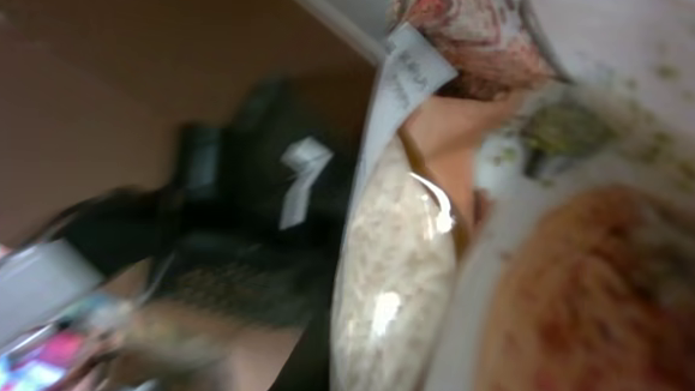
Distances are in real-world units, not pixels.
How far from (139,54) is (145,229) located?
472 millimetres

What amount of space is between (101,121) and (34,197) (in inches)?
6.73

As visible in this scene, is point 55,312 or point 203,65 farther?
point 203,65

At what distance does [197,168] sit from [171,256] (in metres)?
0.079

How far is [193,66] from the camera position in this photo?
2.258ft

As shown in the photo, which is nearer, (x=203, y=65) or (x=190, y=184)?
(x=190, y=184)

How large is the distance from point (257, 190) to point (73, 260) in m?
0.155

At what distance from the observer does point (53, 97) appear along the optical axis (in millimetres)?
636

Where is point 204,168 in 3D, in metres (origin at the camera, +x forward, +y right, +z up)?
(0.341, -0.126, 0.024)

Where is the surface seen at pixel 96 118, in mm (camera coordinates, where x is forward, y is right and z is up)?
(659, -432, 133)

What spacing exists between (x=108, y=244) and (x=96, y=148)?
0.445m

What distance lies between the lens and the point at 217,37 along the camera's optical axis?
0.689 metres

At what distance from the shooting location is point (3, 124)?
2.047 feet

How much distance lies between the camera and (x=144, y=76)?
2.191 feet

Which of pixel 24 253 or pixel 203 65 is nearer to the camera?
pixel 24 253

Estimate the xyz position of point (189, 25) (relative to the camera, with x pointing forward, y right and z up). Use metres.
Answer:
(0.672, -0.278, 0.298)

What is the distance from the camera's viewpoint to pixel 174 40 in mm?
671

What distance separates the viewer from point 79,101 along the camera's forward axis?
2.125ft

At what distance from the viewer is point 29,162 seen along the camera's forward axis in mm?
643

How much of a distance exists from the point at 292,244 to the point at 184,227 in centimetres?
9.4

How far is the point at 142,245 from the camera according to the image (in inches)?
12.66
